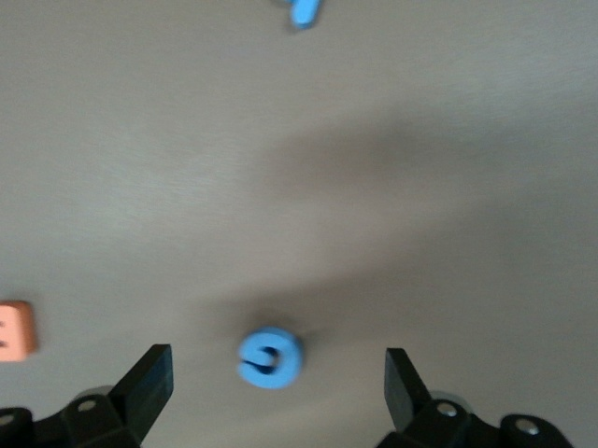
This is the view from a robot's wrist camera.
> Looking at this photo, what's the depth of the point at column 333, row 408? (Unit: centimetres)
20.3 centimetres
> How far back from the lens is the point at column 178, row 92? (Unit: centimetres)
17.7 centimetres
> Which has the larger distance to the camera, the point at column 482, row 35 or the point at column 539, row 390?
The point at column 539, row 390
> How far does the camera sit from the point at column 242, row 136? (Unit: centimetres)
18.0 centimetres
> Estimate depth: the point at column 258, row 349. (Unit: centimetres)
19.2 centimetres
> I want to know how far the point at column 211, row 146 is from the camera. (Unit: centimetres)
18.1 centimetres
